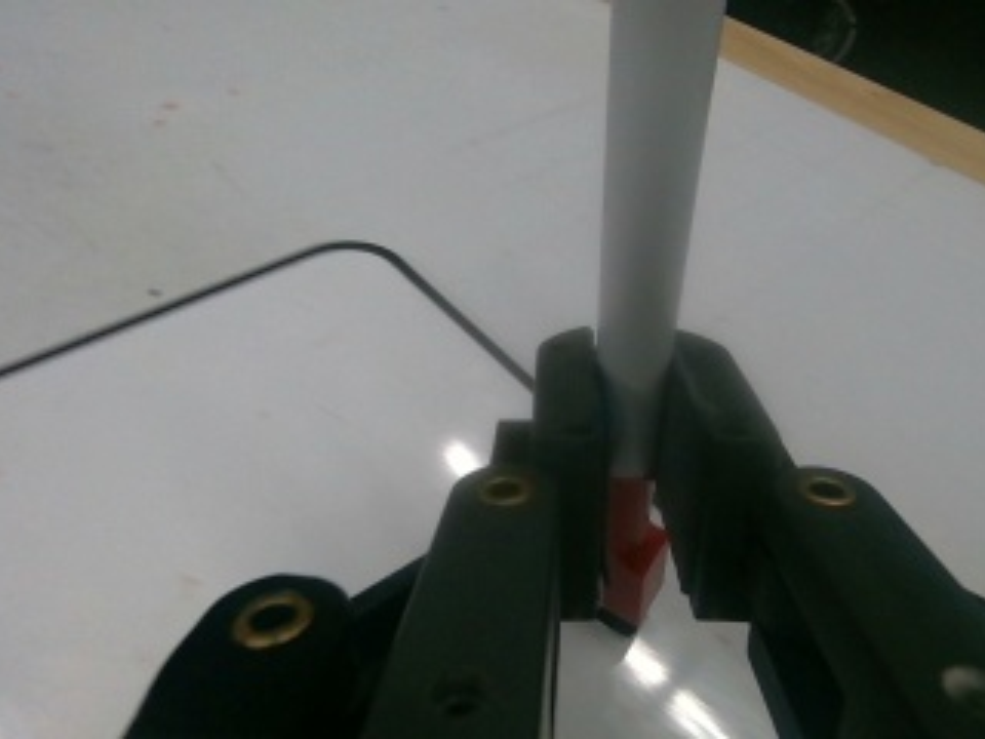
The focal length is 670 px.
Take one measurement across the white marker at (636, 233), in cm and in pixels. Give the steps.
Actual size ~ 1.0 cm
Opposite edges: (603, 229), (689, 241)
Apparent size = sqrt((689 - 603)**2 + (241 - 229)**2) = 87 px
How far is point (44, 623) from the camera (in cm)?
12.2
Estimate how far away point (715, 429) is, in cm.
7.8
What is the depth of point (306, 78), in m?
0.275
